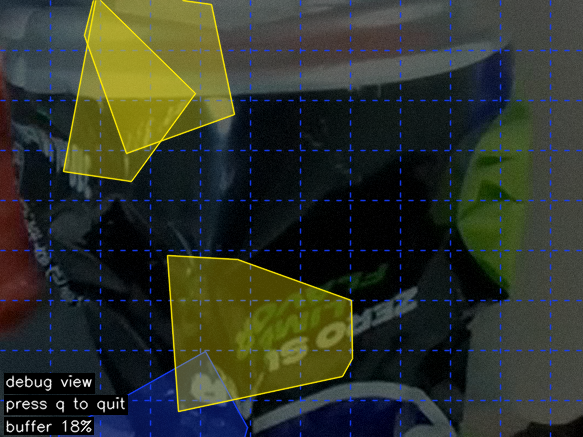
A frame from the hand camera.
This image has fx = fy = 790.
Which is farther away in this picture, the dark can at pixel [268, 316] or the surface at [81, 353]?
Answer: That's the surface at [81, 353].
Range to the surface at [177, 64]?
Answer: The surface at [177, 64] sits about 8.0 cm away.
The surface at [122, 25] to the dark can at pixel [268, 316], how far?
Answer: Around 3.7 cm.
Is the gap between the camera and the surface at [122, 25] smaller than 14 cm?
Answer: yes
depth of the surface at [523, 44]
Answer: Looks like 28.8 cm.
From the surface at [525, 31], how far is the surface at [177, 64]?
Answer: I'd say 23.6 cm.
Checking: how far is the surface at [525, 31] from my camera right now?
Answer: It's about 28.6 cm away.
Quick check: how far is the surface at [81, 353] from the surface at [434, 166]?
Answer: About 27.2 cm, straight-line.
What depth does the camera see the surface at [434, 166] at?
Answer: Roughly 8.7 cm.
